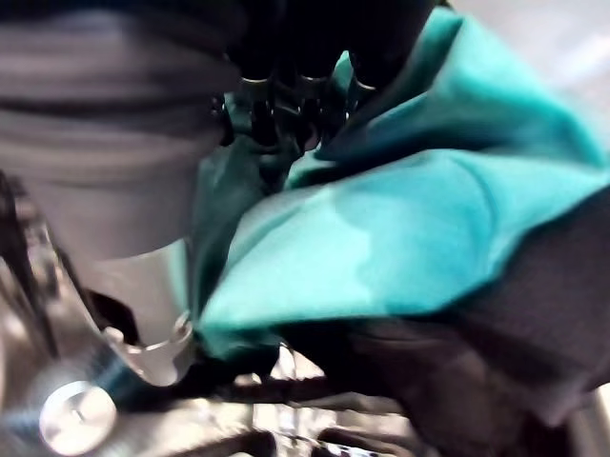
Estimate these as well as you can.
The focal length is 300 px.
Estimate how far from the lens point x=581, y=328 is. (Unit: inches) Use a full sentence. The distance from the camera to point x=581, y=328 is 3.3 in.
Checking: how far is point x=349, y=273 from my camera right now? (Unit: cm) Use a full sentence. Point x=349, y=273 has a depth from the camera of 7.9 cm.
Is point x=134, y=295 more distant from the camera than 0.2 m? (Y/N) N
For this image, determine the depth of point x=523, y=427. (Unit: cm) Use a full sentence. Measured from the camera, point x=523, y=427 is 9.9 cm away.
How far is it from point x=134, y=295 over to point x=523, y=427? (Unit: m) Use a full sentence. Point x=134, y=295 and point x=523, y=427 sit about 0.131 m from each other.
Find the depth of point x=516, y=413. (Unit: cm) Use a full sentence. The distance between the lens and point x=516, y=413 is 9.6 cm.
